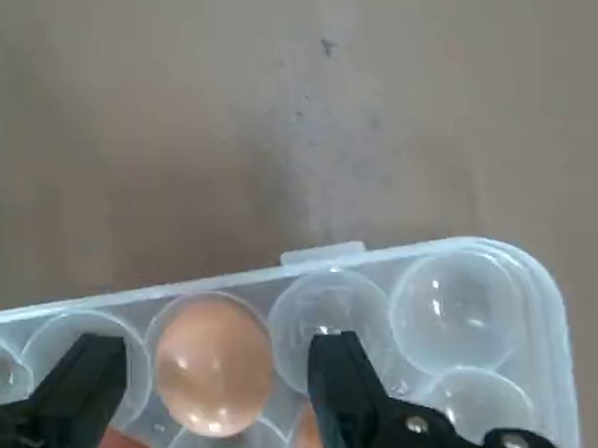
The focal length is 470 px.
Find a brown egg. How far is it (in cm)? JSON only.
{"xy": [213, 354], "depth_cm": 15.9}
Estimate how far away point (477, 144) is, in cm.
20.1
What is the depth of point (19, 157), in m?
0.202
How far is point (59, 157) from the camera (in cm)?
20.2
